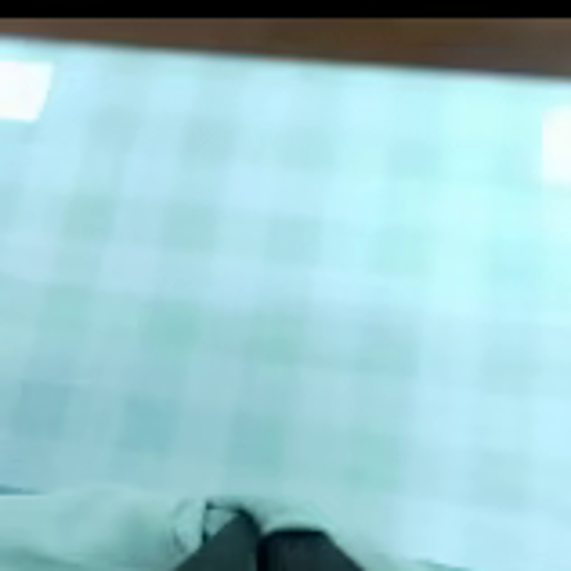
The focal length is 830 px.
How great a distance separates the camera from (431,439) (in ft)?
1.86

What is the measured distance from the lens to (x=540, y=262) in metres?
0.61

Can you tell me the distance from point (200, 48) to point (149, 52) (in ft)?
0.14

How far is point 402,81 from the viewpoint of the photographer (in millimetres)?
677

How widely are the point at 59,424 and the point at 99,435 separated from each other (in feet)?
0.10

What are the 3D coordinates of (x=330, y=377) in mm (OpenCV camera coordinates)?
(32, 66, 593)

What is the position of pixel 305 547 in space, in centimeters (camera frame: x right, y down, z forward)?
(0.4, 5.2, 16.1)

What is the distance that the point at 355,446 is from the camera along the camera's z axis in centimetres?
57.1

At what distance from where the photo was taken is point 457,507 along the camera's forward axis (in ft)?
1.79

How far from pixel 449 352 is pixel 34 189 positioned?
0.36 meters

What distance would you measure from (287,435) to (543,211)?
251mm

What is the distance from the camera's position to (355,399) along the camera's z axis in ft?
1.92

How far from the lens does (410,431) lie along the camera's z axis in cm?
57.1

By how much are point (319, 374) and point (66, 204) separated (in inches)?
9.86

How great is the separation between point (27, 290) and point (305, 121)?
10.13 inches

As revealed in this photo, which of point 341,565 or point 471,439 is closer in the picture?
point 341,565

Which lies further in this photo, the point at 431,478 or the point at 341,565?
the point at 431,478

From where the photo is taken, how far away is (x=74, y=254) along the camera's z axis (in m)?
0.65

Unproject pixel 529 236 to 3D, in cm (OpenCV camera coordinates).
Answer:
(17.8, -3.5, 61.7)

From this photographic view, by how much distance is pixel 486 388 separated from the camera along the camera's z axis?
578 millimetres
